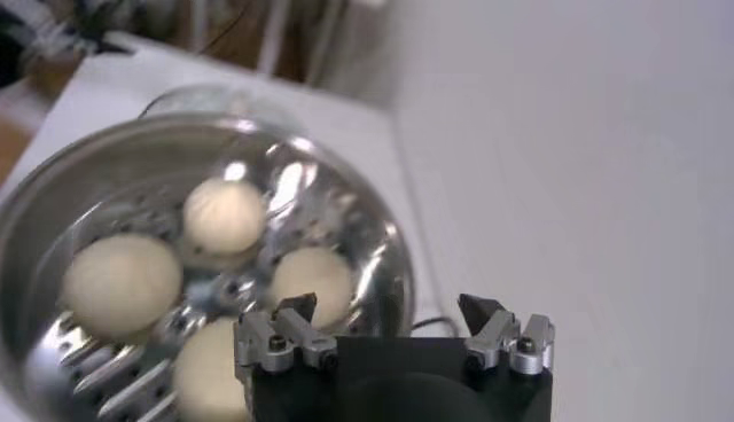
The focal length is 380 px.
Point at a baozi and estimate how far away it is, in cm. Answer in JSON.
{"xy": [224, 215], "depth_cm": 33.7}
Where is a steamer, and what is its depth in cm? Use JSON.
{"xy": [384, 267], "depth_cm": 35.1}
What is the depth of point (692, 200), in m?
0.315
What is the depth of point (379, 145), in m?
0.808
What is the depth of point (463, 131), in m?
0.636
